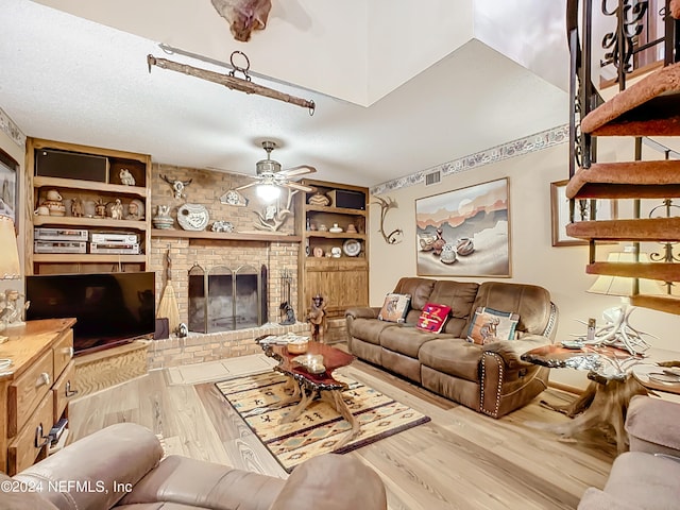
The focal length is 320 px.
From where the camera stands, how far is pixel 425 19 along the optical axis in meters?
2.12

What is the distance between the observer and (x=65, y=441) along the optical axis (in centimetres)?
217

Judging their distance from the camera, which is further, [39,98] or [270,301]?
[270,301]

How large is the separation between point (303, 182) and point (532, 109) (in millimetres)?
3128

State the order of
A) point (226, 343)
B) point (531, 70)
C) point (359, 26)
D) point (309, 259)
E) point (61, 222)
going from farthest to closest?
1. point (309, 259)
2. point (226, 343)
3. point (61, 222)
4. point (359, 26)
5. point (531, 70)

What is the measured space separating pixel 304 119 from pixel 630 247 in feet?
9.20

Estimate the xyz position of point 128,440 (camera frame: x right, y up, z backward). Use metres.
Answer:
(-0.78, -0.68, -1.19)

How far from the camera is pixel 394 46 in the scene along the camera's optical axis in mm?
2379

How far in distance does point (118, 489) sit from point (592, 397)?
3051 mm

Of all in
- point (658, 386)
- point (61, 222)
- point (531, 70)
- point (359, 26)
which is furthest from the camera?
point (61, 222)

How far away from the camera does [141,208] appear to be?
12.8ft

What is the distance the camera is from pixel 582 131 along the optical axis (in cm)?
133

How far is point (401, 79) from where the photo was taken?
231 centimetres

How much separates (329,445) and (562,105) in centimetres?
321

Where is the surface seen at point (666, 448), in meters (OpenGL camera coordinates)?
(1.36, -0.81, -1.34)

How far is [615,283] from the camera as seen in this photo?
225cm

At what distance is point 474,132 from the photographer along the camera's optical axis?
3.22 metres

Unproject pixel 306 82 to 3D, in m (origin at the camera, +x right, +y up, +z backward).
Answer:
(-0.25, 1.28, -2.37)

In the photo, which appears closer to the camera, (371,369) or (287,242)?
(371,369)

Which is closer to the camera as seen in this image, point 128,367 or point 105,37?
point 105,37

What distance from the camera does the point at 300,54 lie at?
2.37m

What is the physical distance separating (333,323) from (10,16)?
4506 mm

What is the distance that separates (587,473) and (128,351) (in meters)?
4.04
